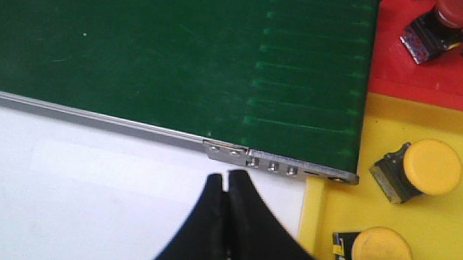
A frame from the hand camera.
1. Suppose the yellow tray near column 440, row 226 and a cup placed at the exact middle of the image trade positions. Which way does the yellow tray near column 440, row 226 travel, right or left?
left
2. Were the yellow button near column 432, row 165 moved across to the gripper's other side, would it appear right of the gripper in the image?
no
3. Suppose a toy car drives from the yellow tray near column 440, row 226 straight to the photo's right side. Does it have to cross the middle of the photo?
no
